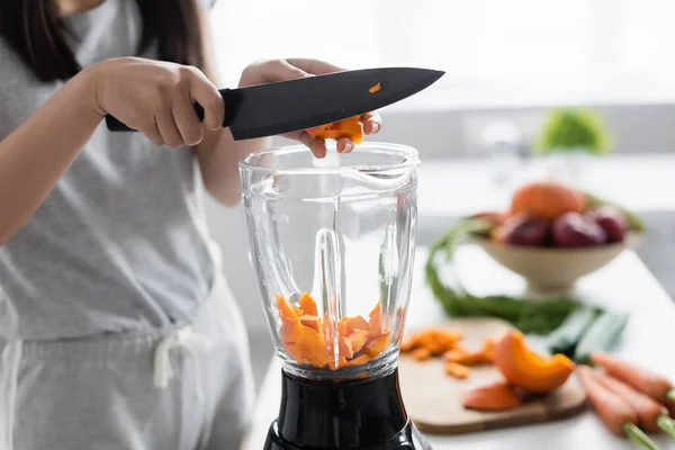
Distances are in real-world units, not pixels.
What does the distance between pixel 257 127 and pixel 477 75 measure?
2038 mm

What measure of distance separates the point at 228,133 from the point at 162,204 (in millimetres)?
105

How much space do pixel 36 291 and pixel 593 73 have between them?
2.07 m

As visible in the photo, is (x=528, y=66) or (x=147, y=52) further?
(x=528, y=66)

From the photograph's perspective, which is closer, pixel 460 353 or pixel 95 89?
pixel 95 89

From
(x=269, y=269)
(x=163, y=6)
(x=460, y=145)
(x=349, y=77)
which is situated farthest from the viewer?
(x=460, y=145)

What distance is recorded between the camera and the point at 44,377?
87 centimetres

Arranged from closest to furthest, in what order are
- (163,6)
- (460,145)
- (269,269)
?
(269,269) → (163,6) → (460,145)

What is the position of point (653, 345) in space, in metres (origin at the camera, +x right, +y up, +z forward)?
(0.38, -0.15, 1.06)

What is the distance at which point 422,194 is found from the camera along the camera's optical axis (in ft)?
6.62

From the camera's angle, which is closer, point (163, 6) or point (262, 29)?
point (163, 6)

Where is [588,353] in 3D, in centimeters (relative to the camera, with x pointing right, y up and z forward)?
(29, -15, 100)

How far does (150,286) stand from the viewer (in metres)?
0.92

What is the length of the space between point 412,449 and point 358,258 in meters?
0.15

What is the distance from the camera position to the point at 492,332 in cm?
110

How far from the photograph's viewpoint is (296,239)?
669 mm

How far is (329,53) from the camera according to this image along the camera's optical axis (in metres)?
2.45

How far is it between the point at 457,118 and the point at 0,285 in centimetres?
168

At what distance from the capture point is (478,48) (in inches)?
98.9

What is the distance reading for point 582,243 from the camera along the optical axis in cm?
121

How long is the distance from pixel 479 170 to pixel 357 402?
65.3 inches

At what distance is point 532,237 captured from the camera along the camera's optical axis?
1240mm

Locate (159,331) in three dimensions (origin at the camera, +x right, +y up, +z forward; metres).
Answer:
(-0.19, -0.11, 0.92)
